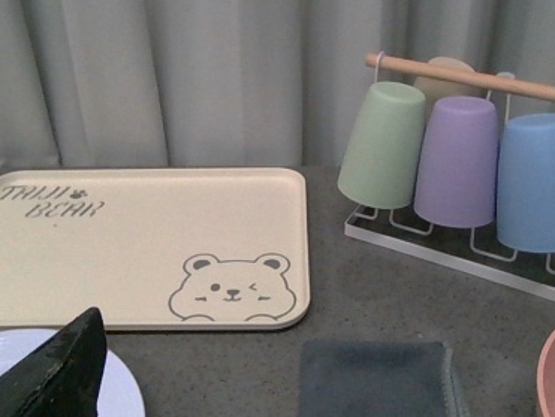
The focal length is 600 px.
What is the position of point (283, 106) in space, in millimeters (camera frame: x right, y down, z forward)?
(8, -127, 739)

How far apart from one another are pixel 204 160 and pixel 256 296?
10.81 inches

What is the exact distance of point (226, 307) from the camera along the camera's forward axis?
1.799 ft

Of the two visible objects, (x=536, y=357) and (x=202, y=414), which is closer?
(x=202, y=414)

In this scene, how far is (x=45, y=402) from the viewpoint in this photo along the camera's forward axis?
0.262ft

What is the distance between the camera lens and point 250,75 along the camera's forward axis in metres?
0.708

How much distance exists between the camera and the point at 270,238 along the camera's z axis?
642 millimetres

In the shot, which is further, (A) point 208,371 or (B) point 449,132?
(B) point 449,132

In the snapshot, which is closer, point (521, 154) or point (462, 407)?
point (462, 407)

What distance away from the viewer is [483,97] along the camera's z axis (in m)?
0.572

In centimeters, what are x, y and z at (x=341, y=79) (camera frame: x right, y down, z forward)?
(8.0, -15.9, 73.1)

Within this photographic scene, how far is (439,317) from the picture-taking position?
0.534 metres

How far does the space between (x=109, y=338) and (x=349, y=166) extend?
0.276 m

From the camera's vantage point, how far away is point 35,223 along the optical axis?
2.228 feet

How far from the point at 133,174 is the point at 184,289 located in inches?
9.65

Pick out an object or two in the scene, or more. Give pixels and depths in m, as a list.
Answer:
- cup stand (468, 253): 0.599 m

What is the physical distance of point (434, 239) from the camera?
618mm

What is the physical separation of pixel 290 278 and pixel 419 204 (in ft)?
0.470
